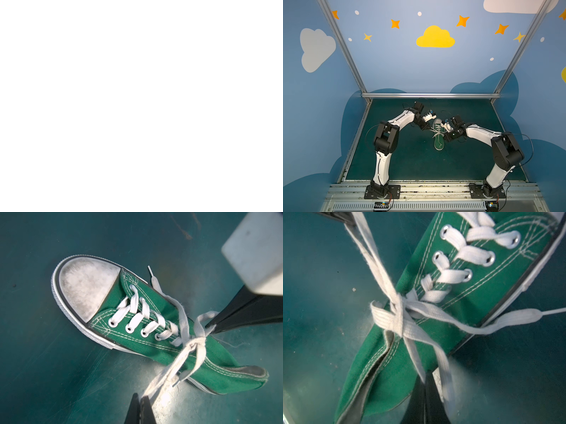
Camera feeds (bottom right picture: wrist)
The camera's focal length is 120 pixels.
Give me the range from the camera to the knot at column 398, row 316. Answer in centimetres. ~7.7 cm
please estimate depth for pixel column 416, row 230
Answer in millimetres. ~129 mm
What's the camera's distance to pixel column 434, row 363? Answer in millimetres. ~105 mm
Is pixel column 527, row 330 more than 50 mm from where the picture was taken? Yes
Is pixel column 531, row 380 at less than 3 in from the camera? No
